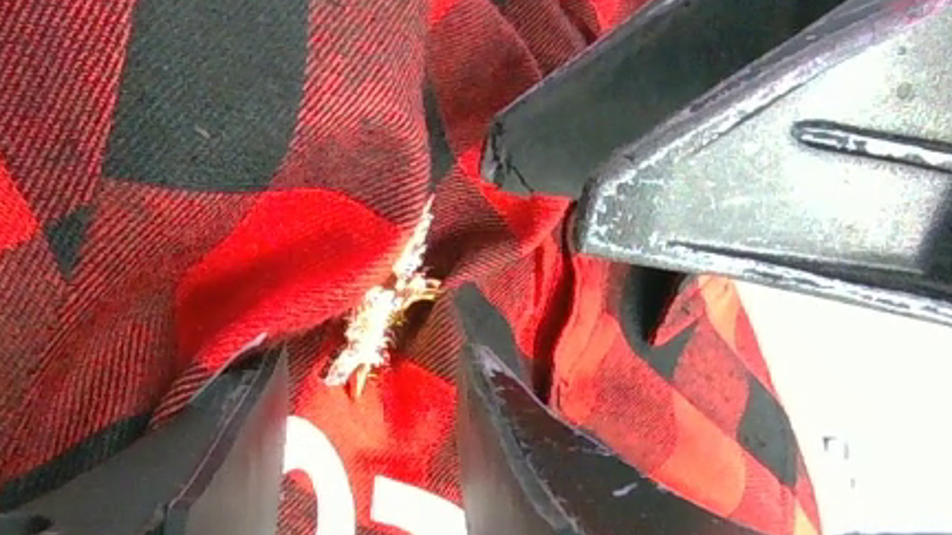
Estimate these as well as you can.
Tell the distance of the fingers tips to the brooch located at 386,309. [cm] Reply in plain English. The fingertips are 1.6 centimeters from the brooch located at 386,309.
